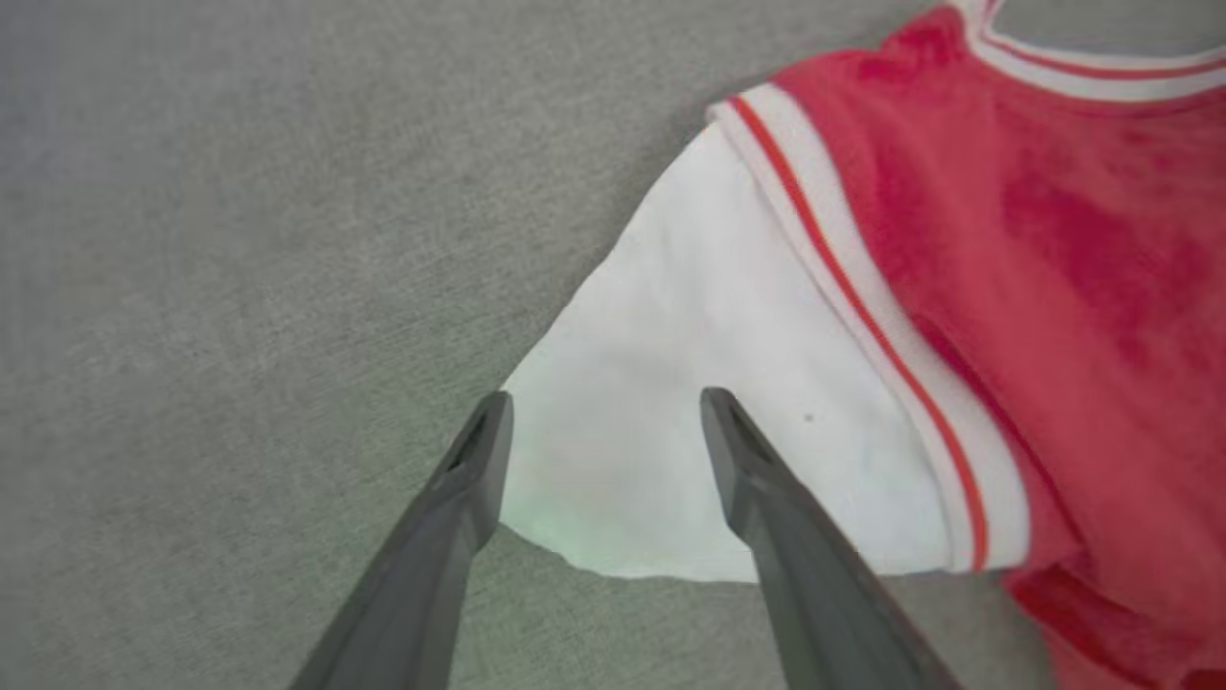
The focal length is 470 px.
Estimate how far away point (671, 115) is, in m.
0.148
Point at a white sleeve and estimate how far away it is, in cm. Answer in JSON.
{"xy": [700, 312], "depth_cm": 12.2}
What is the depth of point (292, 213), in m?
0.141
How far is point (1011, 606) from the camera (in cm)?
14.5
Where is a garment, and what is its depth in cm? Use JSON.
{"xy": [989, 171], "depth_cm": 13.5}
